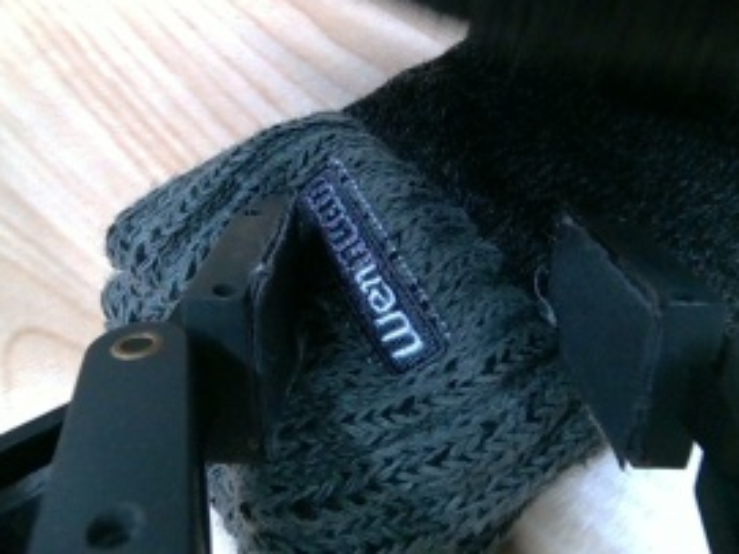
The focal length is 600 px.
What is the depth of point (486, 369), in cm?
8.9
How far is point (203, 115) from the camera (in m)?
0.16
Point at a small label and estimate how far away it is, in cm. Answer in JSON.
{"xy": [404, 328], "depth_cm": 9.2}
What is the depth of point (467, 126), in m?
0.13
